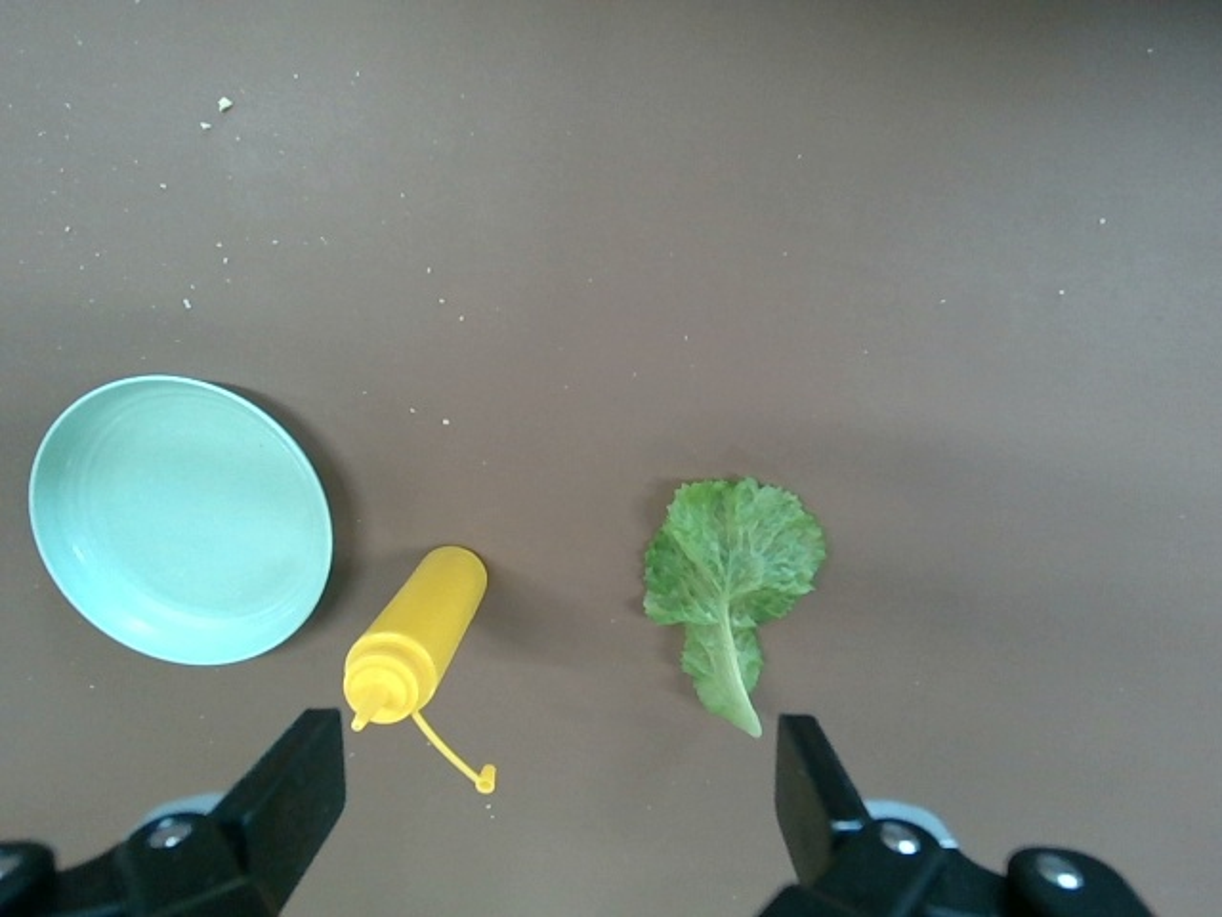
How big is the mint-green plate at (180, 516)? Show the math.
True span ≈ 19.6 cm
Opposite edges: (69, 408), (291, 631)
Span in the image = √((291 - 69)² + (631 - 408)²) = 315 px
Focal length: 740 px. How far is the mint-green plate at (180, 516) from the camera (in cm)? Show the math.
Distance from the camera = focal length × true span / span in the image = 740 × 19.6 / 315 = 46.0 cm
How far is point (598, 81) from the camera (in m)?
0.419
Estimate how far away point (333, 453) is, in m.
0.484
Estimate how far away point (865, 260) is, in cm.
43.8
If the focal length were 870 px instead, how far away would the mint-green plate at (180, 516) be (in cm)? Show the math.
Distance from the camera = focal length × true span / span in the image = 870 × 19.6 / 315 = 54.1 cm
